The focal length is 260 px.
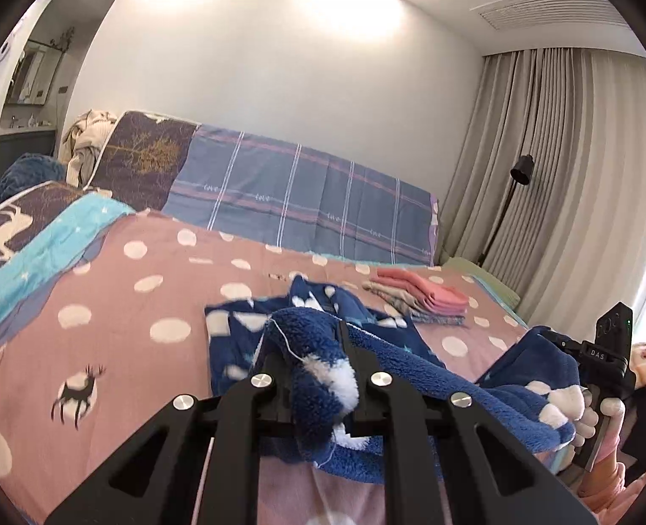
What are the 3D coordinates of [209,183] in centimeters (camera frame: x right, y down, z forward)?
(-52.2, -36.4, 108.7)

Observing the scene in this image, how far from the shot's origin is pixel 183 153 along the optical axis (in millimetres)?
1051

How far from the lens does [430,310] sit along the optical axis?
63.1 cm

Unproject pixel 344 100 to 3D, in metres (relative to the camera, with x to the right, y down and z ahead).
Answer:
(0.122, -0.937, 1.300)

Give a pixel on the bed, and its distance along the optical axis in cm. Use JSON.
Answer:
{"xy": [127, 311], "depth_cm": 36.1}

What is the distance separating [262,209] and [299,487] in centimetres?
108.8

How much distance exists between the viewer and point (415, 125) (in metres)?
1.458

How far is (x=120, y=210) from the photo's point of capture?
0.619 m

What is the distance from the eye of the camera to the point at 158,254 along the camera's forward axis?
60.6 cm

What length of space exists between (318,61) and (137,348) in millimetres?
1576

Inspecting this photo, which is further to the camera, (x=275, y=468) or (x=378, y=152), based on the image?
(x=378, y=152)

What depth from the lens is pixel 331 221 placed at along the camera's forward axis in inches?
49.77

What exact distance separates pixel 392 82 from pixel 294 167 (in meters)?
0.882

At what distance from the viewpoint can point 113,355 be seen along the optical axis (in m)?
0.262

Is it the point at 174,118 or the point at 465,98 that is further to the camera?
the point at 465,98

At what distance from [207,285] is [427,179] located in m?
1.582

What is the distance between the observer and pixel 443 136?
5.033ft

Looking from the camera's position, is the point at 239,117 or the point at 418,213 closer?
the point at 239,117

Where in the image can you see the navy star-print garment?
(309, 311)
